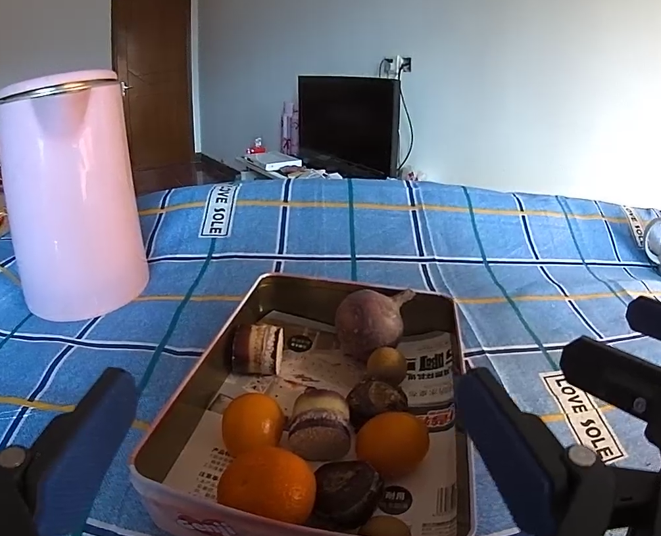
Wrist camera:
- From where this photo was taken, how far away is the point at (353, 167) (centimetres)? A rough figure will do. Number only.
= 191
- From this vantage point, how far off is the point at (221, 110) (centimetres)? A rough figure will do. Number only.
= 357
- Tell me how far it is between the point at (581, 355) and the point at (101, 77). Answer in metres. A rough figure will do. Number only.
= 0.36
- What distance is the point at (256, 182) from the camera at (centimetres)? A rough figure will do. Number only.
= 49
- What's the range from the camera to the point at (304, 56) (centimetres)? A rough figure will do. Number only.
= 227
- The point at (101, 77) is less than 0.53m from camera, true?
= yes
